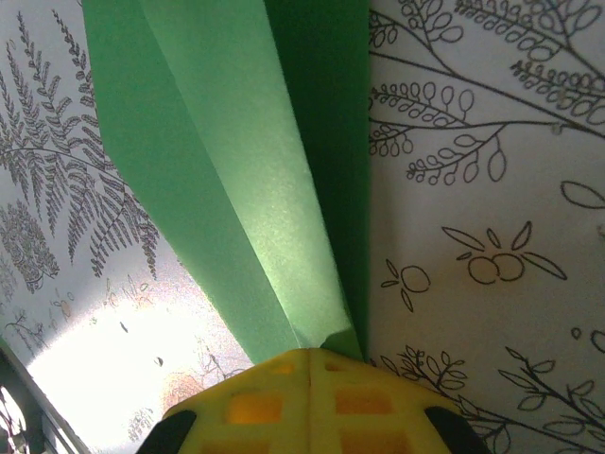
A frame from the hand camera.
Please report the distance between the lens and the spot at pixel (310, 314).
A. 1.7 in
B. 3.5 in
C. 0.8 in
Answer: B
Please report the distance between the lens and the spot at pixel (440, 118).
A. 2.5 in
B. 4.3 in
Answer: A
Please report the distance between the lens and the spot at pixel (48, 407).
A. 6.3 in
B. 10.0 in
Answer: B
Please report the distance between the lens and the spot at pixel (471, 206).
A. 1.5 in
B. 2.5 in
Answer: B
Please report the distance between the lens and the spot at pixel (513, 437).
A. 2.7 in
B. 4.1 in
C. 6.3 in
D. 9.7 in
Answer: A
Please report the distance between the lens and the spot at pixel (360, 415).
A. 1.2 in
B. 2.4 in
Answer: B
